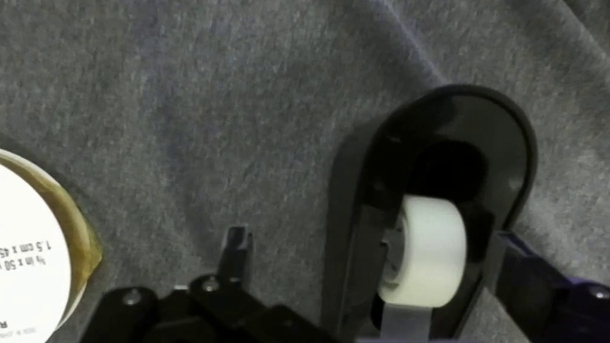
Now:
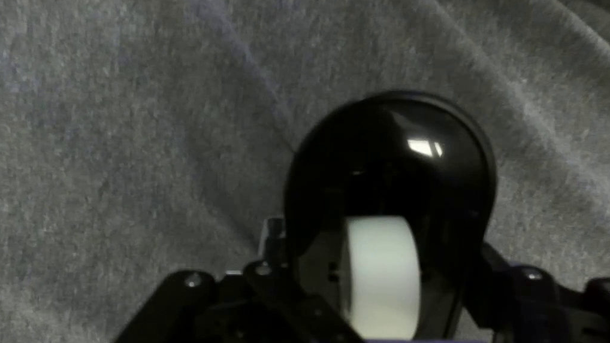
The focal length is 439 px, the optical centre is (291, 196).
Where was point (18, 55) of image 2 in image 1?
[201, 47]
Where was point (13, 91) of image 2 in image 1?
[193, 80]
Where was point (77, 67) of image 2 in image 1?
[250, 61]
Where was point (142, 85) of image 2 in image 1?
[304, 83]
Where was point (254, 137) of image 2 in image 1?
hidden
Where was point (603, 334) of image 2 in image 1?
on the gripper
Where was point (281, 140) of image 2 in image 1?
hidden
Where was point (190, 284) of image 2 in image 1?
on the gripper
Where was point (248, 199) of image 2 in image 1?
hidden
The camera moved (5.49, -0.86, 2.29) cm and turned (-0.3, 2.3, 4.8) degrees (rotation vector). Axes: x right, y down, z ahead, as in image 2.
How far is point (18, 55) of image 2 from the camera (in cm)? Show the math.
In image 1: (201, 47)
Lens distortion: small
Without the rotation = (201, 47) rotated by (0.3, -2.3, -4.8) degrees = (170, 52)
Parallax in x = 170 − 18 = 152 px
Pixels from centre = 170 − 291 = -121 px
Depth = (focal length × move right − pixels from centre × move ahead) / parallax = (439 × 5.49 − (-121) × 2.29) / 152 = (2410.11 − (-277.09)) / 152 = 2687.2 / 152 = 17.7 cm
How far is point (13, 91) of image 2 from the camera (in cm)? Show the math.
In image 1: (193, 80)
Lens distortion: small
Without the rotation = (193, 80) rotated by (0.3, -2.3, -4.8) degrees = (165, 86)
Parallax in x = 165 − 13 = 152 px
Pixels from centre = 165 − 291 = -126 px
Depth = (focal length × move right − pixels from centre × move ahead) / parallax = (439 × 5.49 − (-126) × 2.29) / 152 = (2410.11 − (-288.54)) / 152 = 2698.65 / 152 = 17.8 cm
